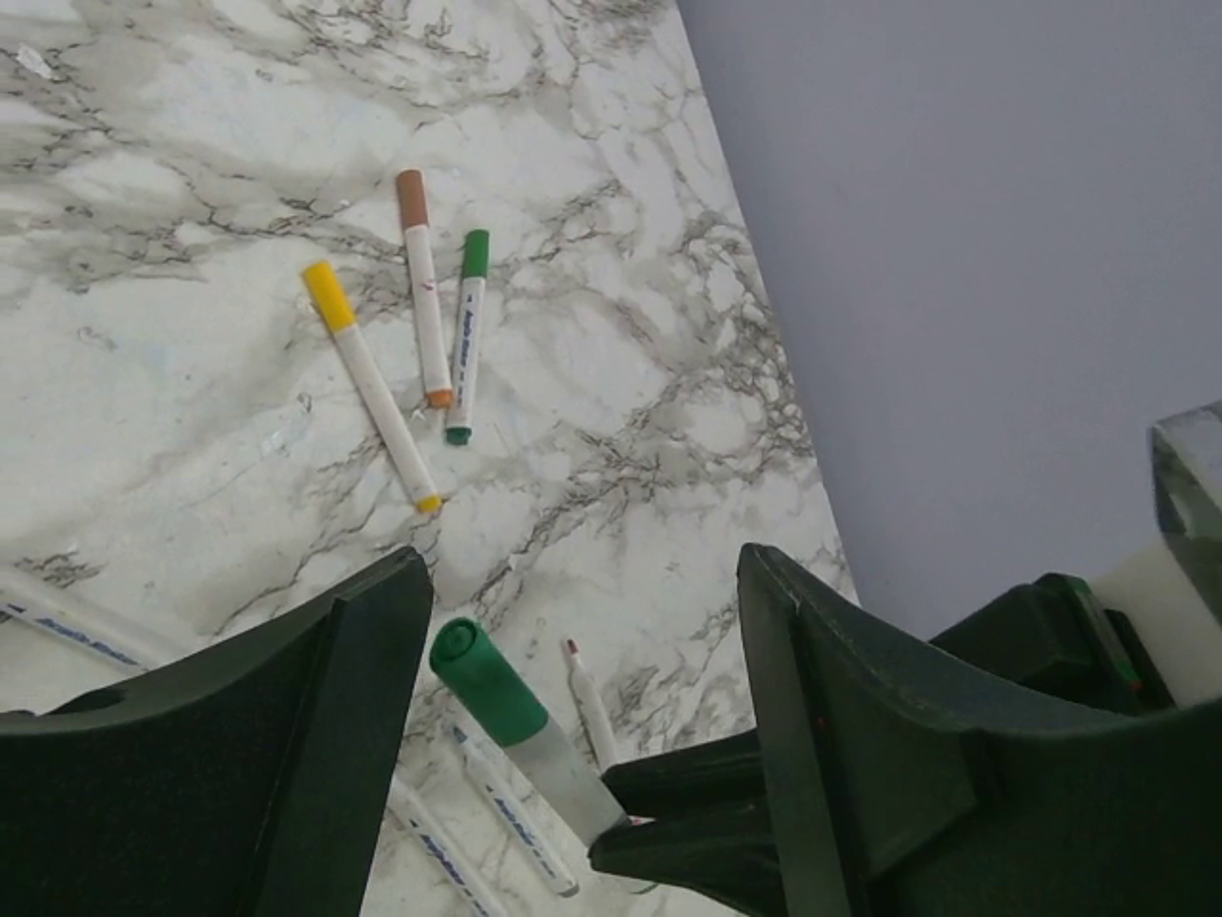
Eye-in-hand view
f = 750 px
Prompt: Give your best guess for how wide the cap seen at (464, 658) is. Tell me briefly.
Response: The breadth of the cap seen at (464, 658) is about 12 mm.

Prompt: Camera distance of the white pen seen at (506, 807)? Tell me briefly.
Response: Measured from the camera, the white pen seen at (506, 807) is 356 mm away.

